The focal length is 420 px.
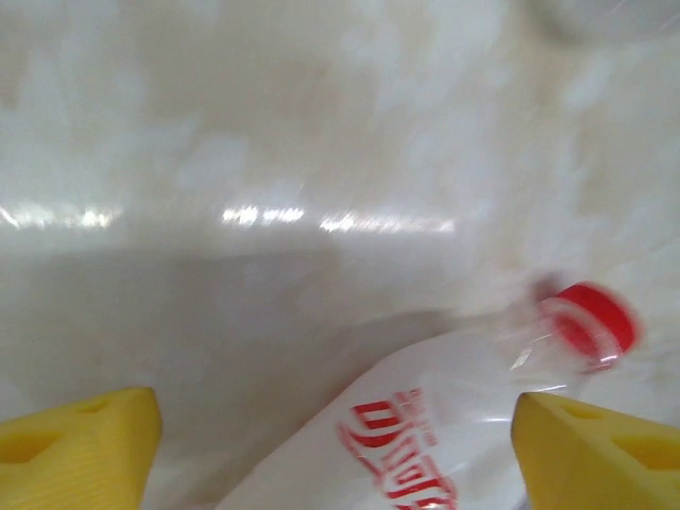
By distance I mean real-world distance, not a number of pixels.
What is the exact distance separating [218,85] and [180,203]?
0.107ft

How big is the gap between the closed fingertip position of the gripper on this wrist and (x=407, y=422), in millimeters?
37

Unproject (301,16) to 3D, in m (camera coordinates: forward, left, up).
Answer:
(0.112, 0.009, 0.065)

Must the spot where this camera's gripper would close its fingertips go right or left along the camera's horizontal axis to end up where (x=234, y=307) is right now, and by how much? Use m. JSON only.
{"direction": "left", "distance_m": 0.030}

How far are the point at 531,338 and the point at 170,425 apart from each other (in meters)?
0.137

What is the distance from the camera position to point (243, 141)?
0.114 metres

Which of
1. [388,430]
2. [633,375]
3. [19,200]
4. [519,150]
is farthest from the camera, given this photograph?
[633,375]

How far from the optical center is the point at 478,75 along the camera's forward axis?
0.133 metres

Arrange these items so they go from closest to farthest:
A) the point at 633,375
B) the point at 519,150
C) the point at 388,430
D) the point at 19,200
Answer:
the point at 19,200, the point at 388,430, the point at 519,150, the point at 633,375

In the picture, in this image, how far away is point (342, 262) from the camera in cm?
13.2

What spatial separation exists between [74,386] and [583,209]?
0.183m

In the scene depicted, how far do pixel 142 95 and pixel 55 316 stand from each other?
61 millimetres

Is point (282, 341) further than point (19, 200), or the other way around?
point (282, 341)

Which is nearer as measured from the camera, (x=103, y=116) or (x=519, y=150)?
(x=103, y=116)

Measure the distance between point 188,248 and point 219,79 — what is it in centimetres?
4.6

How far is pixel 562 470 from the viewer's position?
0.248 feet

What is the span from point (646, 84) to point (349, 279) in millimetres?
138

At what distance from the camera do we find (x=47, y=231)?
10.3cm

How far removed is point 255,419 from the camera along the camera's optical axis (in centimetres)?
13.5

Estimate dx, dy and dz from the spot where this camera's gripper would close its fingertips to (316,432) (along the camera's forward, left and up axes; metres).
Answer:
(0.031, 0.006, -0.018)

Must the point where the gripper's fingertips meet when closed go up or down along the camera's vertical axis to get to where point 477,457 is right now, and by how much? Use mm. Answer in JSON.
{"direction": "down", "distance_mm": 27}

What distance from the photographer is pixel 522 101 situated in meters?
0.141

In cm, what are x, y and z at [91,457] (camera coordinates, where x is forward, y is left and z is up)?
(7.0, 4.1, -3.4)

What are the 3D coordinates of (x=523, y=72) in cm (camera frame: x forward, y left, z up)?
(13.8, -6.4, 6.2)

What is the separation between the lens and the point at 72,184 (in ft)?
0.338

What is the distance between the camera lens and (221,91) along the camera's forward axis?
0.109 meters

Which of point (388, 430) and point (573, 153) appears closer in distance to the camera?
point (388, 430)
